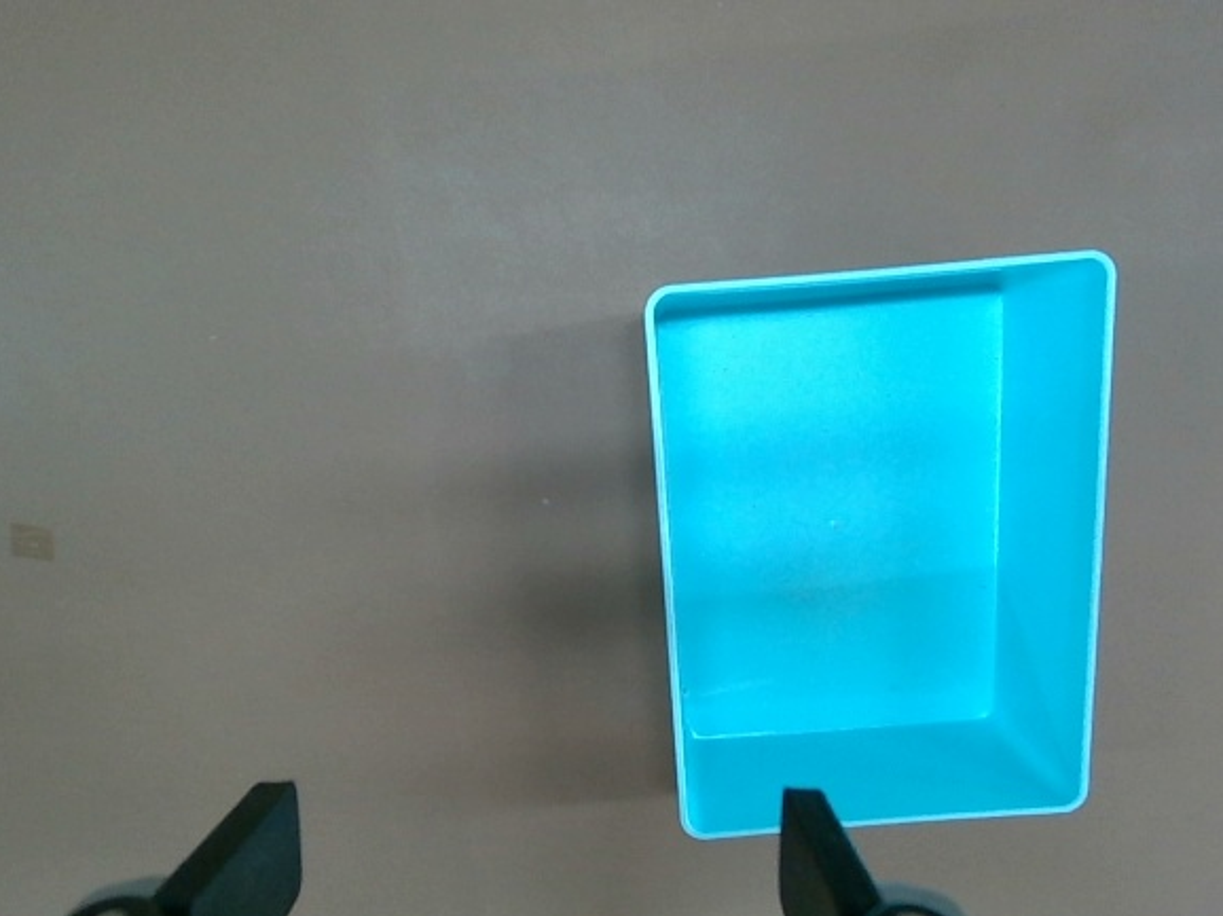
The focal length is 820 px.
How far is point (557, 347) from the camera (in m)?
0.53
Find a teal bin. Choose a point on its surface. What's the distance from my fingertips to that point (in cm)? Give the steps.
Where the fingertips would meet: at (547, 809), depth ≈ 16.4 cm
Teal bin: at (1042, 508), depth ≈ 48.9 cm
Ahead = object depth - fingertip depth = 48.9 - 16.4 = 32.5 cm
Right of the fingertips ≈ 27.5 cm
Down from the fingertips ≈ -6.1 cm
Straight-line distance = sqrt(ahead^2 + right^2 + down^2) = sqrt(32.5^2 + 27.5^2 + (-6.1)^2) = 43.0 cm
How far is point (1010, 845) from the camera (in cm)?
59.6
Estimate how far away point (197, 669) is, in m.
0.57
